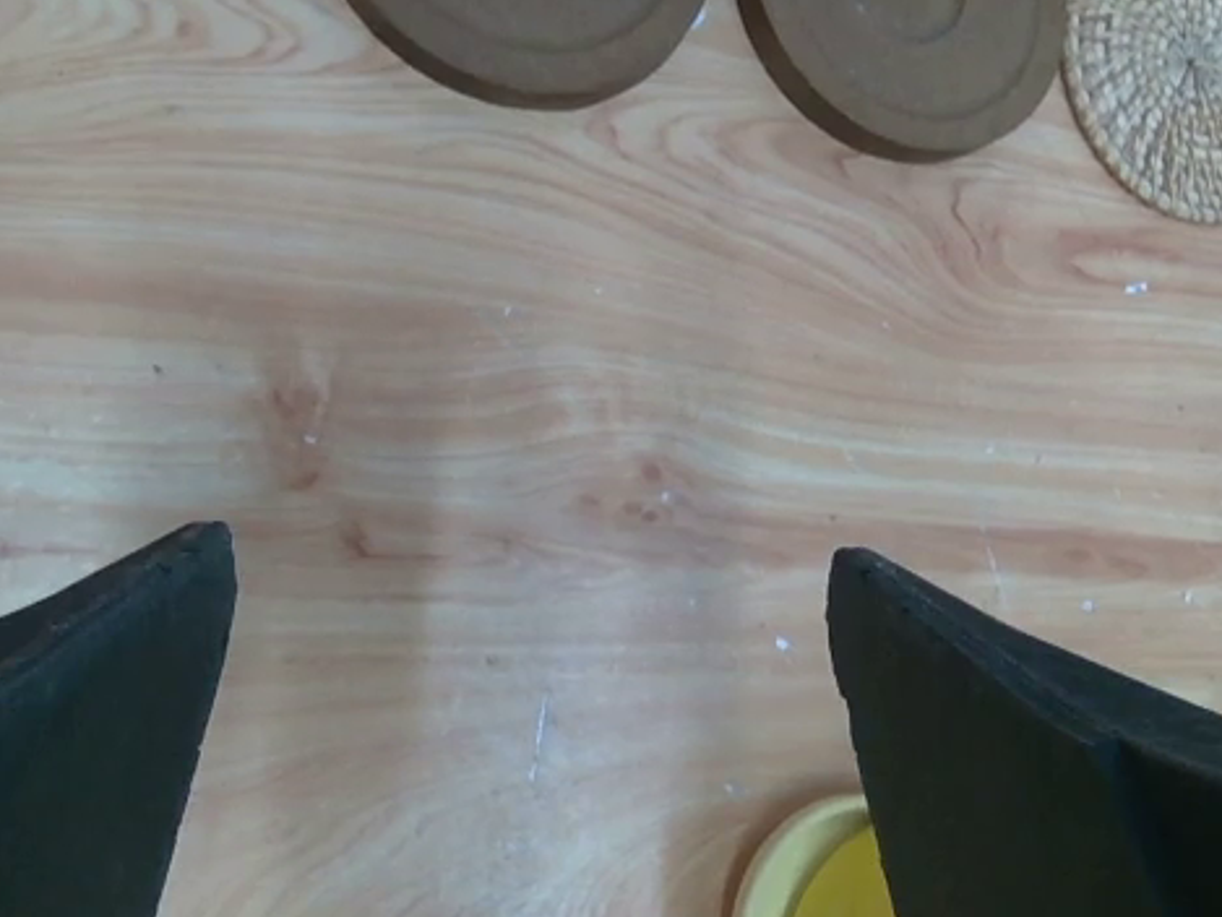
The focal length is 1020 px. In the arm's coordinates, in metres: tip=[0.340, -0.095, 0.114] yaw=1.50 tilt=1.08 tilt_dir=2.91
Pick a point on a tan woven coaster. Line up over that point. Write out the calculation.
Tan woven coaster: at (1189, 76)
Where the gripper would land: (412, 583)
Error right in the picture: about 0.247 m
Error up in the picture: about 0.171 m
Picture right, in the arm's axes = (cos(yaw), sin(yaw)) = (cos(1.50), sin(1.50)) = (0.071, 0.997)
Picture up, in the arm's axes = (-sin(yaw), cos(yaw)) = (-0.997, 0.071)
Move = error right * picture right + error up * picture up = 0.247 * (0.071, 0.997) + 0.171 * (-0.997, 0.071) = (-0.153, 0.258) m
Goal = tip + move = (0.340, -0.095) + (-0.153, 0.258) = (0.187, 0.163) m
Length of the move = sqrt((-0.153)^2 + 0.258^2) = 0.300 m
Lined up already (within 0.02 m)? 0.300 >= 0.02, so no
